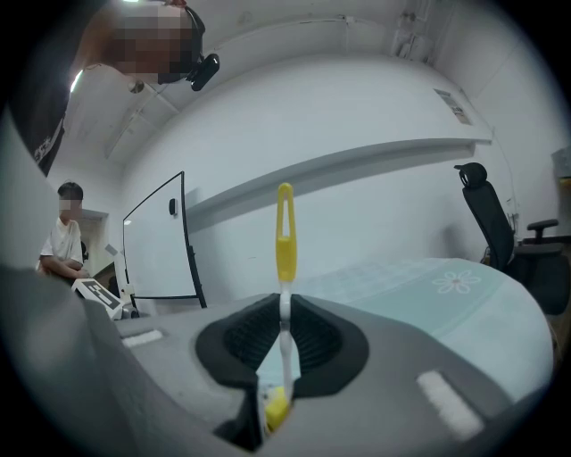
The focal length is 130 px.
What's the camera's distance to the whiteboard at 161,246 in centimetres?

82.5 cm

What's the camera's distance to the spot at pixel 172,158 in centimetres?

111.3 cm

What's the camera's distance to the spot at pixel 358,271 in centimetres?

72.0 cm

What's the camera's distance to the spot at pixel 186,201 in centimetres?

98.5 cm

